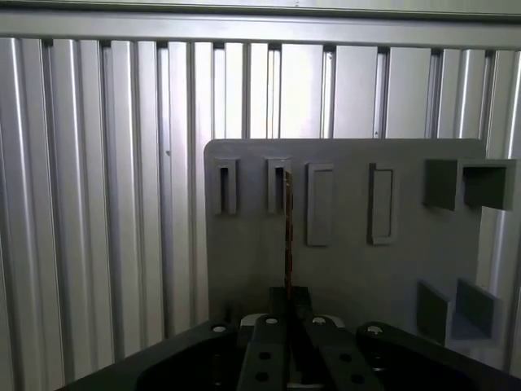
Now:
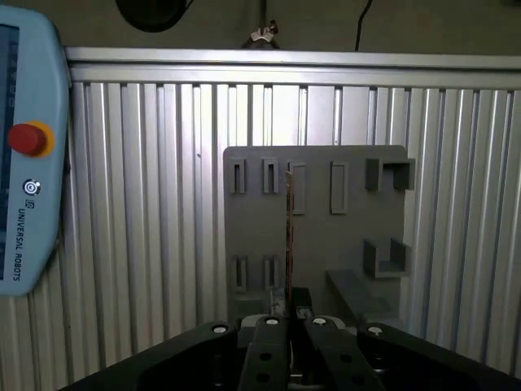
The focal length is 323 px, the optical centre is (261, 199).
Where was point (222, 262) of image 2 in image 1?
[204, 315]
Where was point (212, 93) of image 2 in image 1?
[187, 55]
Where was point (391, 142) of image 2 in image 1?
[461, 134]
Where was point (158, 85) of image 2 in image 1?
[103, 45]
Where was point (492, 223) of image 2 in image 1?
out of view
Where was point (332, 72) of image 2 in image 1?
[375, 24]
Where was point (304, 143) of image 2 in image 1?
[328, 134]
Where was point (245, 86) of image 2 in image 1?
[239, 46]
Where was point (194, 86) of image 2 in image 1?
[159, 45]
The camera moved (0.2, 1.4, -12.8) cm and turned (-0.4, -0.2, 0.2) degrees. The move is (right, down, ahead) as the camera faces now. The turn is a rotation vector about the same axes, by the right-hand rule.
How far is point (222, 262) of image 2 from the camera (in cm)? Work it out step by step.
In image 1: (204, 315)
Lens distortion: small
Corrected for the turn = (204, 315) rotated by (0.4, 0.2, -0.2) degrees = (206, 313)
Parallax in y = 313 - 262 = 51 px
Pixels from centre = 313 - 199 = 114 px
Depth = (focal length * move down - pixels from centre * move ahead) / parallax = (323 * 1.4 - 114 * (-12.8)) / 51 = (452.2 - (-1459.2)) / 51 = 1911.4 / 51 = 37.5 cm
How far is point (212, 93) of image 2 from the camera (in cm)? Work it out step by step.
In image 1: (187, 55)
Lens distortion: small
Corrected for the turn = (187, 55) rotated by (0.4, 0.2, -0.2) degrees = (187, 53)
Parallax in y = 53 - 93 = -40 px
Pixels from centre = 53 - 199 = -146 px
Depth = (focal length * move down - pixels from centre * move ahead) / parallax = (323 * 1.4 - (-146) * (-12.8)) / (-40) = (452.2 - 1868.8) / (-40) = -1416.6 / (-40) = 35.4 cm
